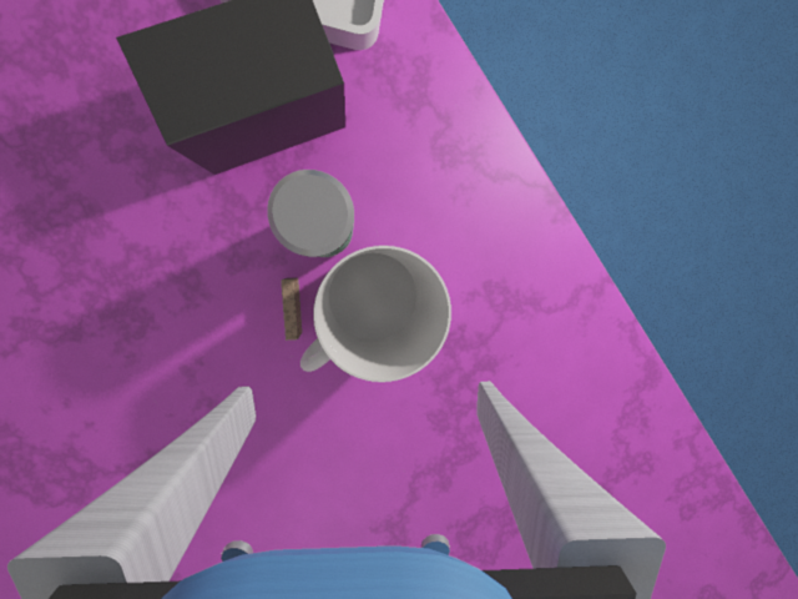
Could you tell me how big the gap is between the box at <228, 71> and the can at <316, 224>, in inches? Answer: approx. 2.2 inches
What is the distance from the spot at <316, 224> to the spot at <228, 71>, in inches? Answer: approx. 5.1 inches
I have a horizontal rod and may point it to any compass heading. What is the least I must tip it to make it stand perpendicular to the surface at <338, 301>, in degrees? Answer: approx. 90 degrees
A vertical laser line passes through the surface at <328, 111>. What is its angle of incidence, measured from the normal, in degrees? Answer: approx. 90 degrees
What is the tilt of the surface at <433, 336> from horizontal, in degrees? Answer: approx. 90 degrees
